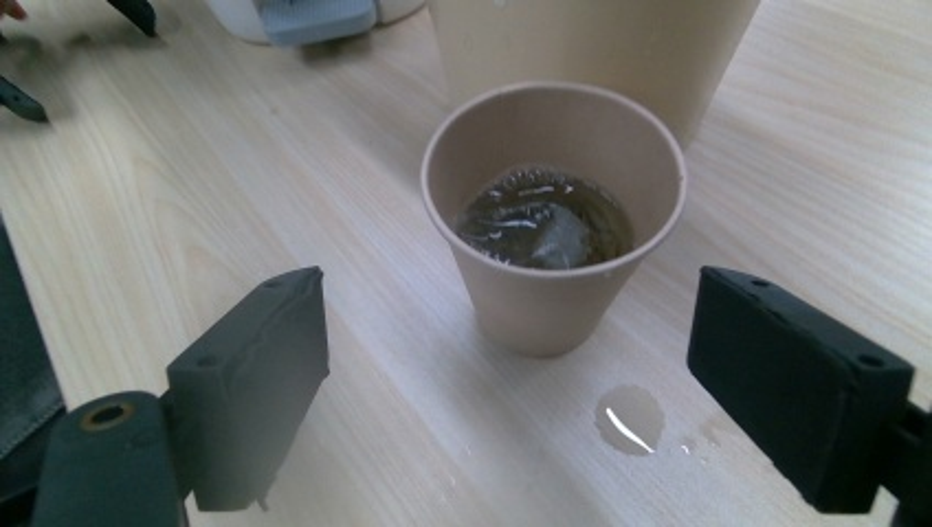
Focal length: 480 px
- I want to know how far the liquid is from the camera. [mm] Reply in plain English.
- Estimated at 170 millimeters.
- Which object lies further away from the lens, the cup or the pale wood-grain table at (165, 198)? Reply in plain English.
- The pale wood-grain table is further.
- how far away is the glossy wet drop from the camera in this shot
[mm] Reply in plain English.
- It's about 176 millimeters away.
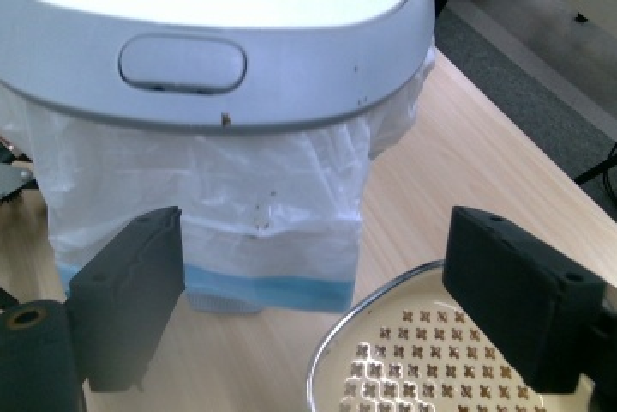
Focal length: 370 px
- I want to know how far the push button is from the camera. [mm] Reply in plain English.
- Estimated at 122 millimeters.
